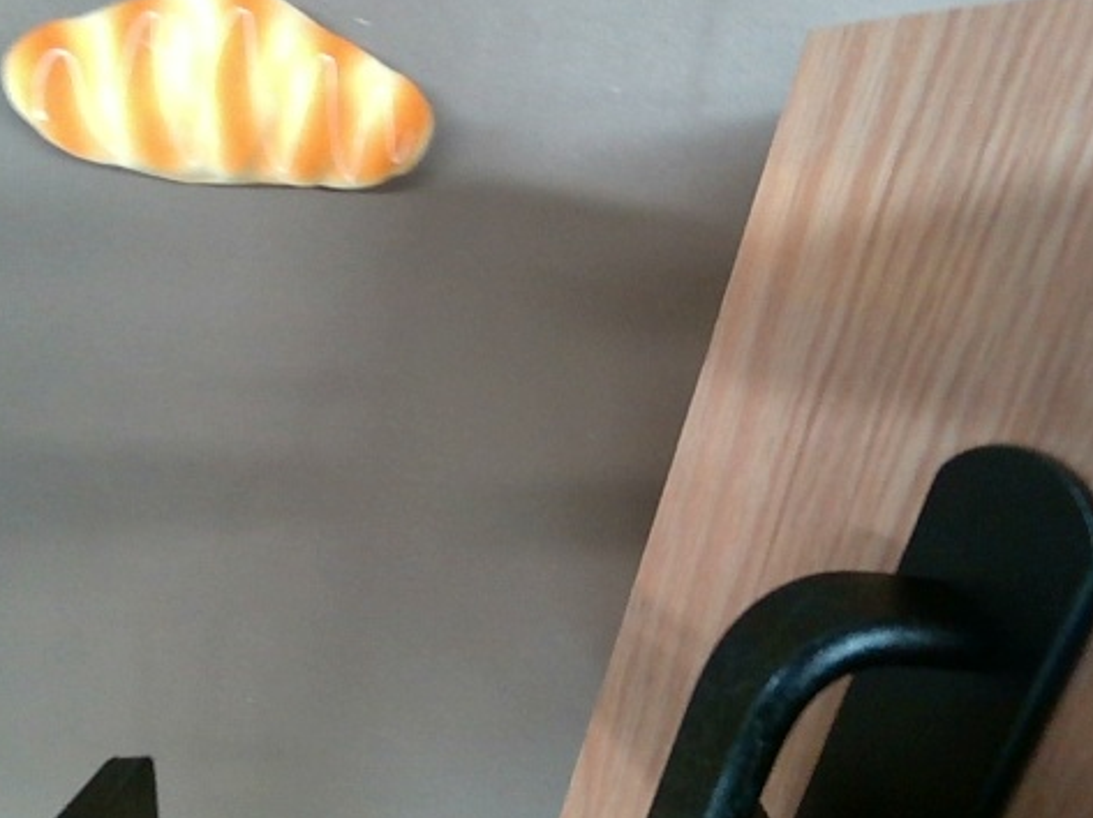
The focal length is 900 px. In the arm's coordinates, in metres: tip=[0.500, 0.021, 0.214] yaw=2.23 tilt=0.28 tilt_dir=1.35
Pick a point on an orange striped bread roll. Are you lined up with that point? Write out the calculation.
Orange striped bread roll: pixel (216, 84)
Going straight down, the gripper lands at: (351, 376)
Offset right in the image ≈ -0.038 m
Offset up in the image ≈ 0.109 m
Image right, in the arm's axes = (cos(yaw), sin(yaw)) = (cos(2.23), sin(2.23)) = (-0.612, 0.790)
Image up, in the arm's axes = (-sin(yaw), cos(yaw)) = (-0.790, -0.612)
Move = offset right · image right + offset up · image up = -0.038 · (-0.612, 0.790) + 0.109 · (-0.790, -0.612) = (-0.063, -0.097) m
Goal = tip + move = (0.500, 0.021) + (-0.063, -0.097) = (0.437, -0.076) m
Length of the move = √((-0.063)² + (-0.097)²) = 0.116 m
Lined up (within 0.02 m)? 0.116 ≥ 0.02, so no
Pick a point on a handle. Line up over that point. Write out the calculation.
Handle: pixel (775, 729)
Going straight down, the gripper lands at: (351, 376)
Offset right in the image ≈ 0.042 m
Offset up in the image ≈ 0.030 m (as if seen from straight overhead; perspective puts the point's pixel below the landing spot)
Image right, in the arm's axes = (cos(yaw), sin(yaw)) = (cos(2.23), sin(2.23)) = (-0.612, 0.790)
Image up, in the arm's axes = (-sin(yaw), cos(yaw)) = (-0.790, -0.612)
Move = offset right · image right + offset up · image up = 0.042 · (-0.612, 0.790) + 0.030 · (-0.790, -0.612) = (-0.049, 0.015) m
Goal = tip + move = (0.500, 0.021) + (-0.049, 0.015) = (0.451, 0.036) m
Length of the move = √((-0.049)² + 0.015²) = 0.051 m
Lined up to begin with (within 0.02 m)? 0.051 ≥ 0.02, so no
